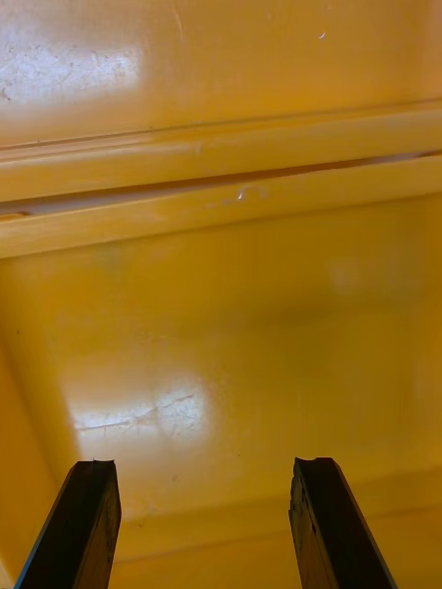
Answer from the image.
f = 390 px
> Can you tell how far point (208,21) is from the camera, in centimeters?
18.2 centimeters.
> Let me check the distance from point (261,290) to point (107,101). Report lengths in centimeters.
13.2 centimeters.
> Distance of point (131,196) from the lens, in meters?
0.149 meters.
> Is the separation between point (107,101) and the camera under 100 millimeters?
No.
